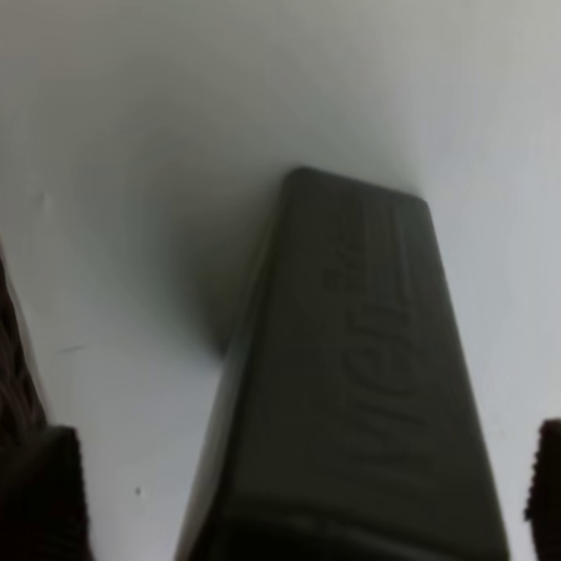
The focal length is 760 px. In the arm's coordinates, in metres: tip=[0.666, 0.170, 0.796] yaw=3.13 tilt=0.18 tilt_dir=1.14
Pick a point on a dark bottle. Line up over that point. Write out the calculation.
Dark bottle: at (352, 375)
Spot straight below the gripper: (315, 257)
Gap right in the image ~ 0.007 m
Gap up in the image ~ 0.023 m (measured in the arm's xy plane; from this camera angle, the point appears below the landing spot)
Image right, in the arm's axes = (cos(yaw), sin(yaw)) = (cos(3.13), sin(3.13)) = (-1.000, 0.012)
Image up, in the arm's axes = (-sin(yaw), cos(yaw)) = (-0.012, -1.000)
Move = gap right * image right + gap up * image up = 0.007 * (-1.000, 0.012) + 0.023 * (-0.012, -1.000) = (-0.007, -0.023) m
Goal = tip + move = (0.666, 0.170) + (-0.007, -0.023) = (0.659, 0.147) m
Distance to move = sqrt((-0.007)**2 + (-0.023)**2) = 0.024 m
Lined up before the move (within 0.02 m)? 0.024 >= 0.02, so no
